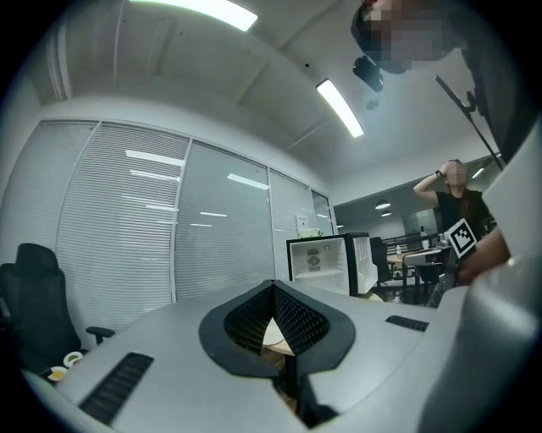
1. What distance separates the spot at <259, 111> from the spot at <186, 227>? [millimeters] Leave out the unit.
2479
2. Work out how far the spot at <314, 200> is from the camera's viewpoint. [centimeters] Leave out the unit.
276.4
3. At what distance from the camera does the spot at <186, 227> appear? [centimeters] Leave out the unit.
102.0
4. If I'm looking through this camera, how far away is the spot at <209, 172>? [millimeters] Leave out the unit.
1277
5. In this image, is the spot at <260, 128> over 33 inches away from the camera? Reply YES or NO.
YES.
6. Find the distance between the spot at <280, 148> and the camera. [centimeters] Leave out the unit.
229.1
